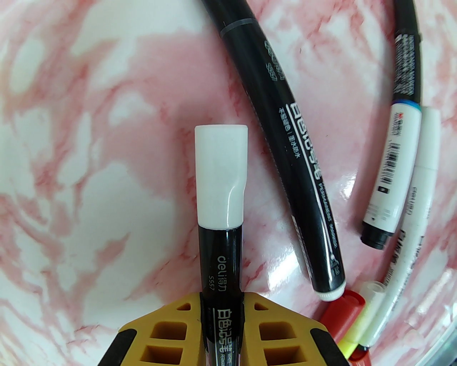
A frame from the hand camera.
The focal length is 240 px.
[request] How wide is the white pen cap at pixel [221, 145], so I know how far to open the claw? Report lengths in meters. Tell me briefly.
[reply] The white pen cap at pixel [221, 145] measures 0.015 m across.
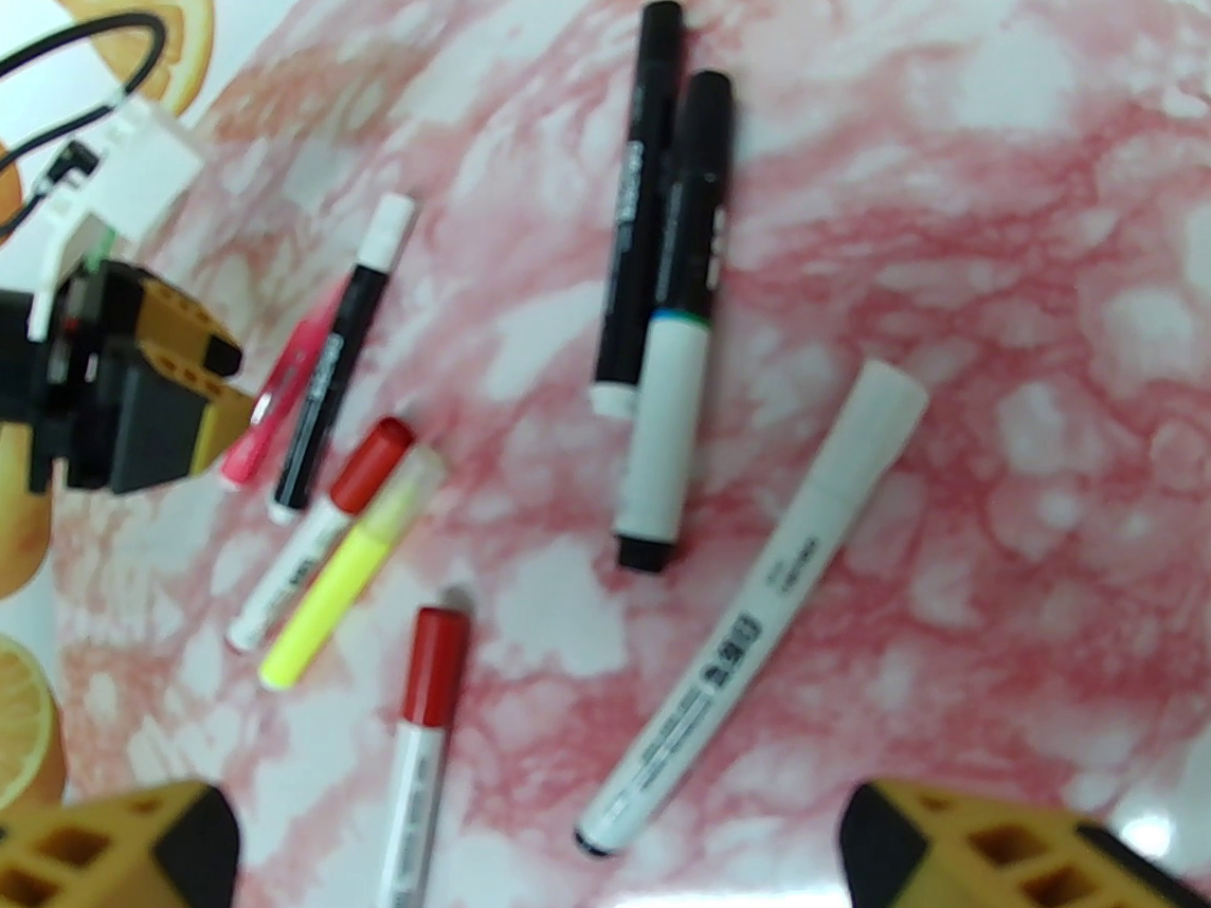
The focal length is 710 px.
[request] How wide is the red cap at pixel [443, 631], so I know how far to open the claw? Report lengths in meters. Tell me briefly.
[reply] The red cap at pixel [443, 631] measures 0.016 m across.
